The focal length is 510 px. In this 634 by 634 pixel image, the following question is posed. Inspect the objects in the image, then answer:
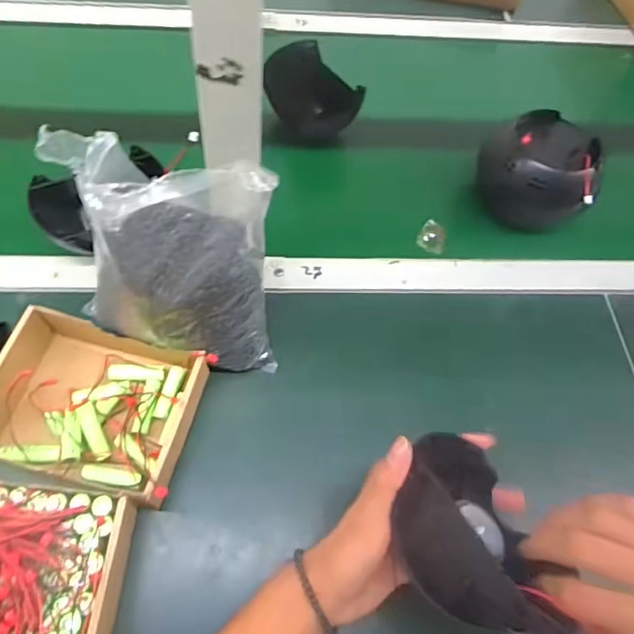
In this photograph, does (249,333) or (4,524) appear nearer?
(4,524)

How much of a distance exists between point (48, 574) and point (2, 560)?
31 mm

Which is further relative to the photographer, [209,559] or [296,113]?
[296,113]

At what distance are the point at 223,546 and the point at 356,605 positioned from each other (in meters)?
0.117

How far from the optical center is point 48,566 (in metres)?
0.346

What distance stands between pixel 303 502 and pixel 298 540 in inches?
1.38

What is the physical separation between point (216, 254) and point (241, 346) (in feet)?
0.323

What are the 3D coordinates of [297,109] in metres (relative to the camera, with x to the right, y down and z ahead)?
(-0.026, -0.263, 0.650)

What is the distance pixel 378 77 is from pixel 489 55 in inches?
10.01

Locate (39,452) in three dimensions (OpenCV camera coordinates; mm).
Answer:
(-232, 113, 414)

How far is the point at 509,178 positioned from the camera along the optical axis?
1.868ft

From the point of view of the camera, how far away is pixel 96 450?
0.424m

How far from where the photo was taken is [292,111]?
2.135 feet

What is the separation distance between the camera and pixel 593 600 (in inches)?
11.52

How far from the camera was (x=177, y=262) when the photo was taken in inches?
15.06

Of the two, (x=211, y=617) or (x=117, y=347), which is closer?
(x=211, y=617)

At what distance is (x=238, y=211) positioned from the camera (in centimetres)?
35.4

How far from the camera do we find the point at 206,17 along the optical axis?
284 mm

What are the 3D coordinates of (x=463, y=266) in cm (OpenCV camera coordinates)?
(16.1, -5.6, 57.6)

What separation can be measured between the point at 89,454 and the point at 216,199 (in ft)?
0.797

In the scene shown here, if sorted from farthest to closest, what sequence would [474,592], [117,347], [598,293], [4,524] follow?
[598,293]
[117,347]
[4,524]
[474,592]

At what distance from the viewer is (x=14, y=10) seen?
76.5 centimetres

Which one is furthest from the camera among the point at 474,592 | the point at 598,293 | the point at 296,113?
the point at 296,113
